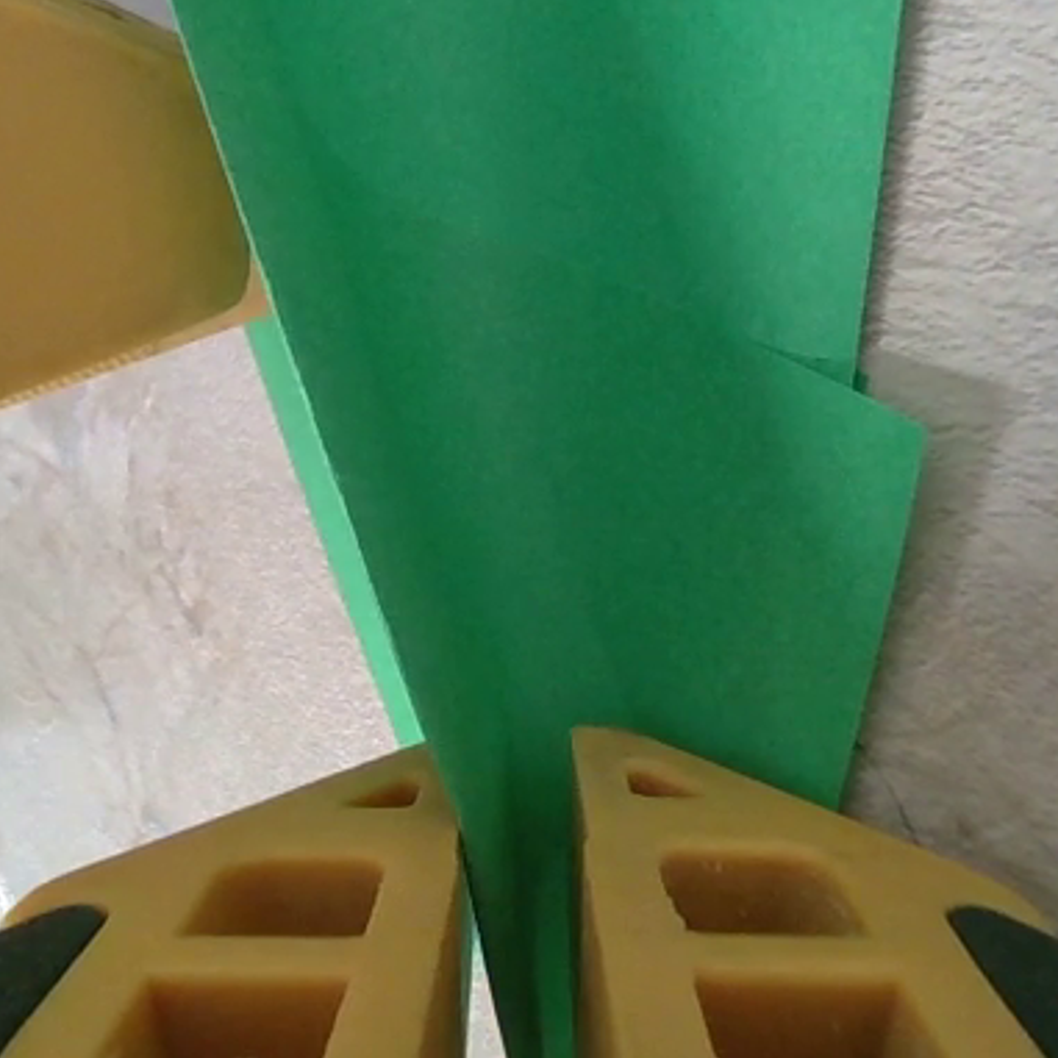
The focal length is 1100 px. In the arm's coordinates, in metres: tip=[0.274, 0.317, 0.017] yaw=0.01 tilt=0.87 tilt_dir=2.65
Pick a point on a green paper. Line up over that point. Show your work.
Green paper: at (537, 4)
Going straight down, the gripper lands at: (529, 782)
Gap right in the picture ≈ 0.002 m
Gap up in the picture ≈ 0.065 m
Picture right, in the arm's axes = (cos(yaw), sin(yaw)) = (cos(0.01), sin(0.01)) = (1.000, 0.010)
Picture up, in the arm's axes = (-sin(yaw), cos(yaw)) = (-0.010, 1.000)
Move = gap right × picture right + gap up × picture up = 0.002 × (1.000, 0.010) + 0.065 × (-0.010, 1.000) = (0.001, 0.065) m
Target = tip + move = (0.274, 0.317) + (0.001, 0.065) = (0.275, 0.382) m
Length of the move = √(0.001² + 0.065²) = 0.065 m
Lined up to begin with (within 0.02 m)? 0.065 ≥ 0.02, so no
